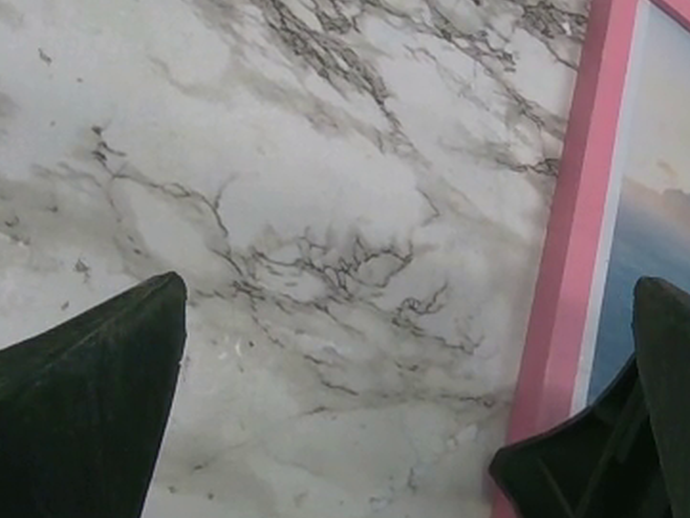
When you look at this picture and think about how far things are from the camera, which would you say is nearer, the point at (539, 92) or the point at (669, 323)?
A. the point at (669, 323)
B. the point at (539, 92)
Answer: A.
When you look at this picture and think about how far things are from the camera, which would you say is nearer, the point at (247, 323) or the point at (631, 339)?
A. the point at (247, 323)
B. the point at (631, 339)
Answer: A.
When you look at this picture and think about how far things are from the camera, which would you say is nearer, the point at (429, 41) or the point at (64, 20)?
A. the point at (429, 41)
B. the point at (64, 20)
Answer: B.
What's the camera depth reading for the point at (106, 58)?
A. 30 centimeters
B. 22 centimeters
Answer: A.
